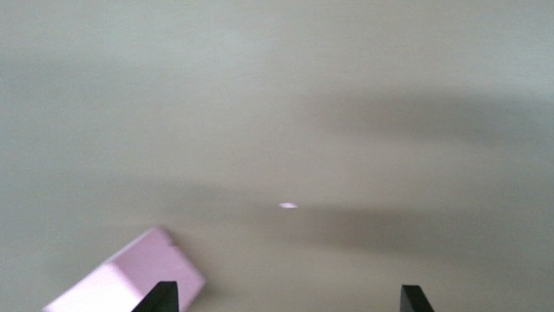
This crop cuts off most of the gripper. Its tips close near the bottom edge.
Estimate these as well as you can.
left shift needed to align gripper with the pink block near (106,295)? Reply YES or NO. YES.
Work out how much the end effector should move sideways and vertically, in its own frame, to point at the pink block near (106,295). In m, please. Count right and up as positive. -0.118, -0.027
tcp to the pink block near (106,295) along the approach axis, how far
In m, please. 0.065
